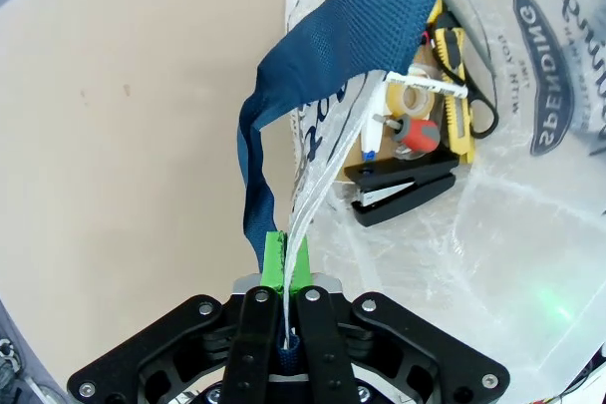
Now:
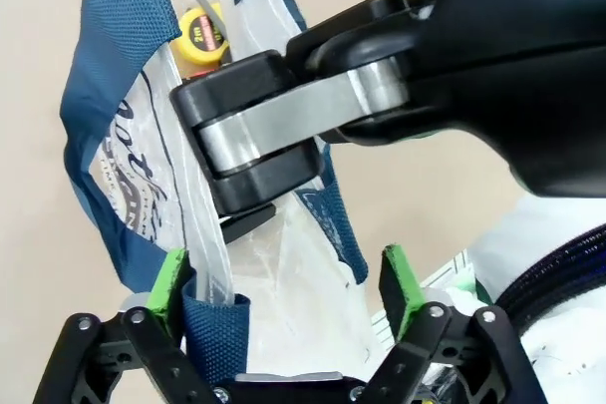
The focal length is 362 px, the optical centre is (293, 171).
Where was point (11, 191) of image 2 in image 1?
[182, 121]
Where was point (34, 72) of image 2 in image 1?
[212, 2]
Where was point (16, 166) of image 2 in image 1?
[190, 96]
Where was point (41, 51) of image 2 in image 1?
out of view
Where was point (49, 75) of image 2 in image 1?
[230, 6]
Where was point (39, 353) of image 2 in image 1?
[187, 290]
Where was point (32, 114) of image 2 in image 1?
[211, 44]
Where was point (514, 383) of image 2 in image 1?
on the gripper
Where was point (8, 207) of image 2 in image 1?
[177, 139]
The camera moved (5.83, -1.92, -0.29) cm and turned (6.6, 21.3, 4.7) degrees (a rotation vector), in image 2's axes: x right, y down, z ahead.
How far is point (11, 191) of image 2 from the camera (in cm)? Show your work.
Same point in image 1: (182, 121)
Lens distortion: too large to triangulate
Depth by eye ≈ 30.5 cm
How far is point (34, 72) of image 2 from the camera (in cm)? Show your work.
Same point in image 1: (212, 2)
Lens distortion: too large to triangulate
Depth by eye ≈ 30.5 cm
